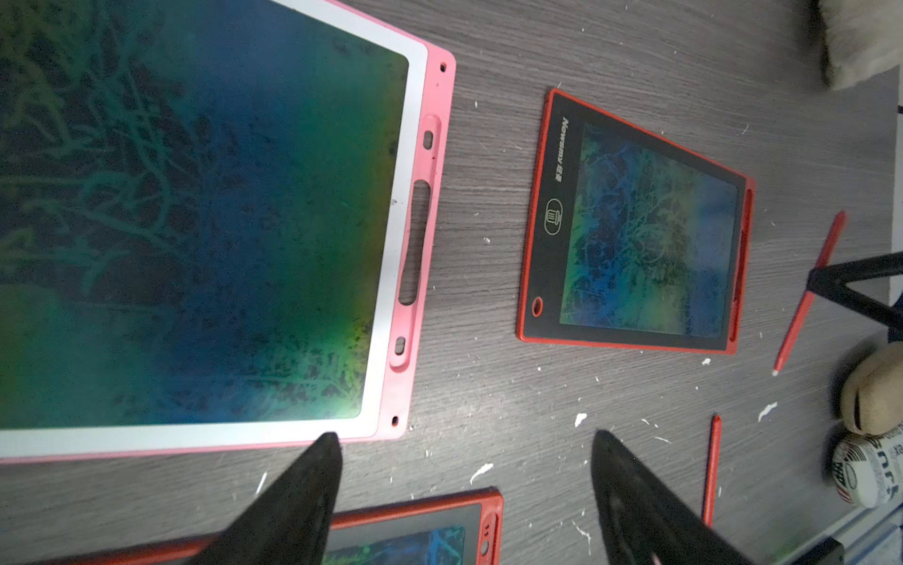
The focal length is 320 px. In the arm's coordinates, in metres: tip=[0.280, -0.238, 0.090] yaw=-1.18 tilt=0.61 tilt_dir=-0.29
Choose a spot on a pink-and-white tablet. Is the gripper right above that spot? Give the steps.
Pink-and-white tablet: pixel (196, 220)
Spot straight below the gripper: (400, 381)
Error right in the picture ≈ -0.082 m
Error up in the picture ≈ 0.071 m
Picture right, in the arm's axes = (cos(yaw), sin(yaw)) = (cos(-1.18), sin(-1.18)) = (0.381, -0.925)
Picture up, in the arm's axes = (-sin(yaw), cos(yaw)) = (0.925, 0.381)
Move = error right × picture right + error up × picture up = -0.082 × (0.381, -0.925) + 0.071 × (0.925, 0.381) = (0.034, 0.103) m
Target = tip + move = (0.280, -0.238) + (0.034, 0.103) = (0.314, -0.135) m
Distance to move = √(0.034² + 0.103²) = 0.108 m
Lined up (within 0.02 m)? 0.108 ≥ 0.02, so no
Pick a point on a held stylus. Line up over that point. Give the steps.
Held stylus: pixel (800, 314)
Spot straight below the gripper: (400, 381)
Error right in the picture ≈ 0.393 m
Error up in the picture ≈ 0.010 m
Picture right, in the arm's axes = (cos(yaw), sin(yaw)) = (cos(-1.18), sin(-1.18)) = (0.381, -0.925)
Picture up, in the arm's axes = (-sin(yaw), cos(yaw)) = (0.925, 0.381)
Move = error right × picture right + error up × picture up = 0.393 × (0.381, -0.925) + 0.010 × (0.925, 0.381) = (0.159, -0.360) m
Target = tip + move = (0.280, -0.238) + (0.159, -0.360) = (0.439, -0.598) m
Distance to move = √(0.159² + (-0.360)²) = 0.394 m
Already lined up (within 0.02 m)? 0.394 ≥ 0.02, so no
